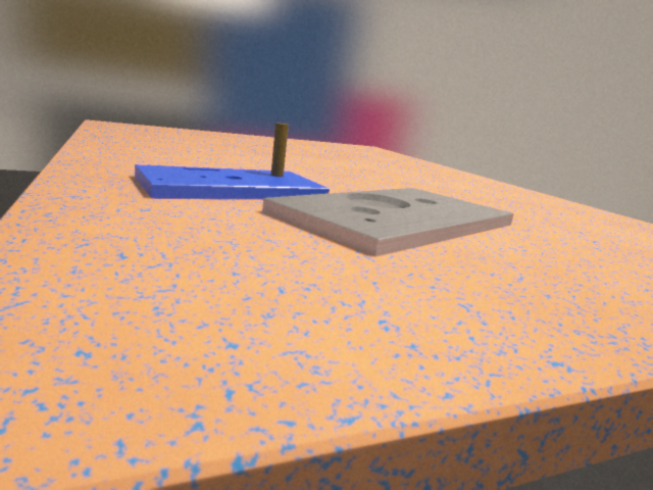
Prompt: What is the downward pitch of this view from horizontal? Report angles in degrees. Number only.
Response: 17

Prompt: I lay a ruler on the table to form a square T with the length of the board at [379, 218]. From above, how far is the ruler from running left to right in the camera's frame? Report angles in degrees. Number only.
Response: 42

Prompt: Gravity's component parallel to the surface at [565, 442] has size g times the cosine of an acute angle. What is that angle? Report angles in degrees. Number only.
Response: 0

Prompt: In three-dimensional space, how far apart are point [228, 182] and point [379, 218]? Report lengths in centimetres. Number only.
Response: 11.7

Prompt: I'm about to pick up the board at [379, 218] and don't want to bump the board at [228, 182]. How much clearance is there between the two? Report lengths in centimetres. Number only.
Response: 1.5

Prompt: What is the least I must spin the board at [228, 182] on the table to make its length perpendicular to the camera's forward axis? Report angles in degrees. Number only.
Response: 29

